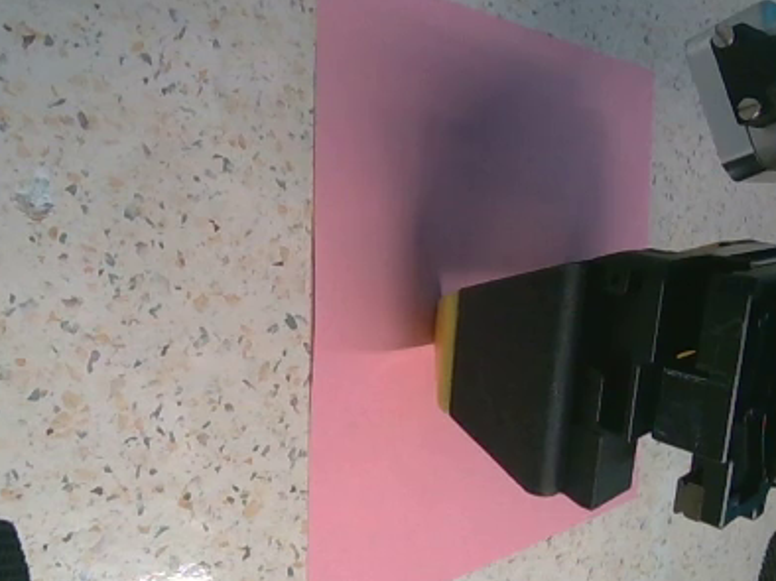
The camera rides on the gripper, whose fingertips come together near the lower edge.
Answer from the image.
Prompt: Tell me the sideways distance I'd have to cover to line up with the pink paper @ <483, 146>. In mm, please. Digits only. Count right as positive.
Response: +30

